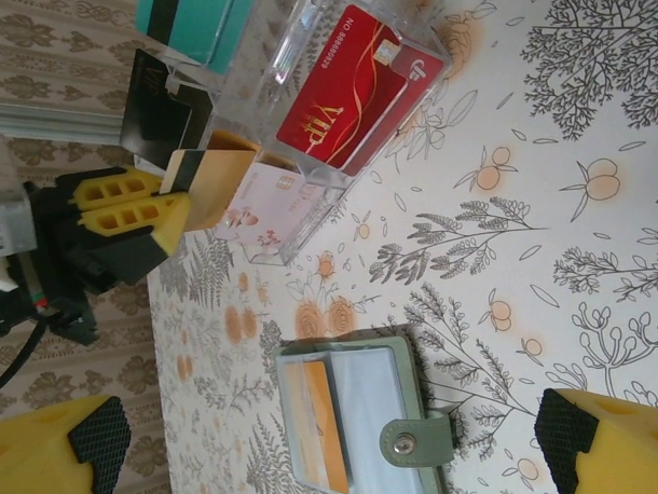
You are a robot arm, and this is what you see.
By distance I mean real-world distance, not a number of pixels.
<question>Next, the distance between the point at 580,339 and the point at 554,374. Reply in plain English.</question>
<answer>~1.9 centimetres</answer>
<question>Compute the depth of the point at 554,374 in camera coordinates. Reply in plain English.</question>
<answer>Depth: 17.0 centimetres.</answer>
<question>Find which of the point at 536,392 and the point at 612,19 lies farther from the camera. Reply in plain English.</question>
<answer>The more distant is the point at 536,392.</answer>
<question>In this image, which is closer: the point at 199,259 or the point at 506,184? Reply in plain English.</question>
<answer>It looks like the point at 506,184 is nearer.</answer>
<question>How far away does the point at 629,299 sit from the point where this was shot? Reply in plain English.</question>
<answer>Approximately 14.8 centimetres.</answer>
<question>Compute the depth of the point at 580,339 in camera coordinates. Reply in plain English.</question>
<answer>16.2 centimetres or so.</answer>
